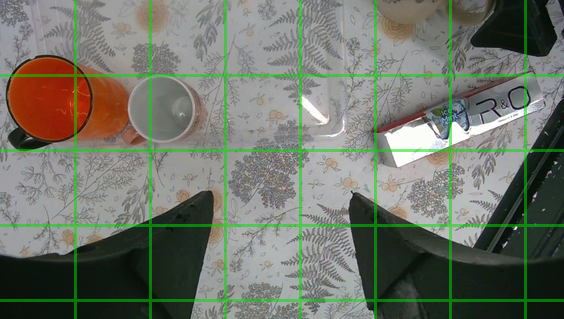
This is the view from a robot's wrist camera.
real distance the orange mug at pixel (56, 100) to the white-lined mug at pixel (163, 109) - 12.0 centimetres
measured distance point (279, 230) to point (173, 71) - 25.4 centimetres
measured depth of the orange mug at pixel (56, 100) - 33.7 centimetres
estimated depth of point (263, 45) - 36.8 centimetres
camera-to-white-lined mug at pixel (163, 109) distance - 36.3 centimetres
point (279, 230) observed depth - 39.1 centimetres
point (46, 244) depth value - 39.8 centimetres
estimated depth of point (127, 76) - 37.4 centimetres
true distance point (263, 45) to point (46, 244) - 40.8 centimetres
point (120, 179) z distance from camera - 38.7 centimetres
